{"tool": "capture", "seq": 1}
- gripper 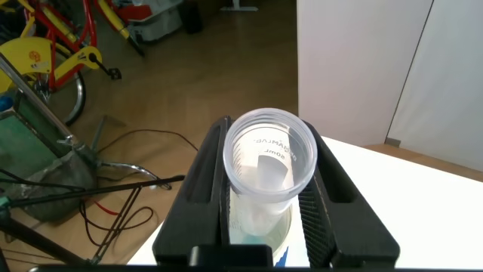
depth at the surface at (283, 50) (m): 2.04
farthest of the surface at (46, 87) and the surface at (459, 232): surface at (46, 87)
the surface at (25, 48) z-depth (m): 1.57
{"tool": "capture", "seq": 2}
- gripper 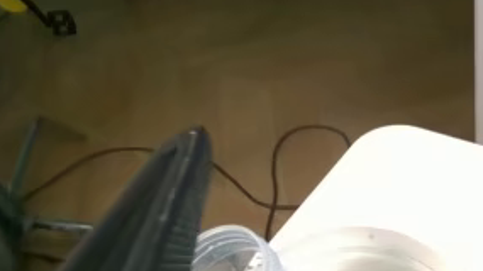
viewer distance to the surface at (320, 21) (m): 1.94
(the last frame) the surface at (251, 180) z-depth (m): 1.48
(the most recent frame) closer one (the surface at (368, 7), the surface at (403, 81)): surface at (403, 81)
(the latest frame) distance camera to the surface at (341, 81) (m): 1.66
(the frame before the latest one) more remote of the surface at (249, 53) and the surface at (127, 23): surface at (127, 23)
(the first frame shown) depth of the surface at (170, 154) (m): 1.44
